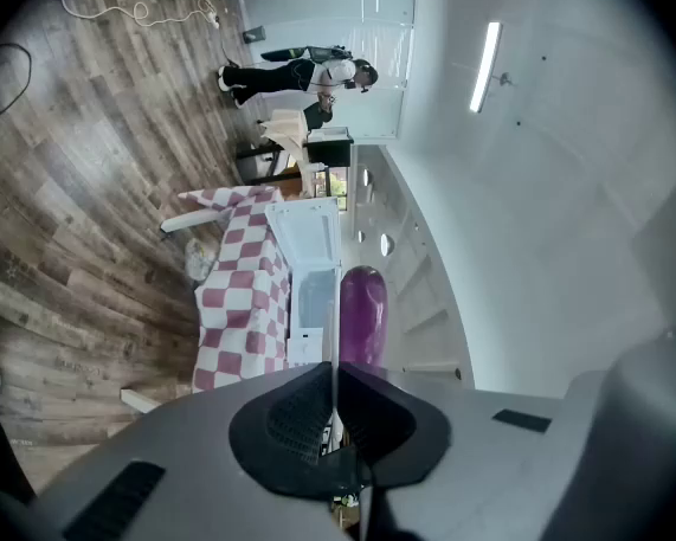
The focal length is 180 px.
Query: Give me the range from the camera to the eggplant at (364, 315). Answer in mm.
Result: 133 mm from the camera.
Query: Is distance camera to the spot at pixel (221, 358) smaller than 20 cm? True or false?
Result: False
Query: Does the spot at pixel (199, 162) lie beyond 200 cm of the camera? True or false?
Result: False
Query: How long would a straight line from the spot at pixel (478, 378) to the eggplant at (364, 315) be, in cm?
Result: I get 192.5 cm.
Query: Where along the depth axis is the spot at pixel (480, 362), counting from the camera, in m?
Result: Approximately 1.304 m.
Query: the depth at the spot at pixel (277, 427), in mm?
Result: Roughly 57 mm from the viewpoint.
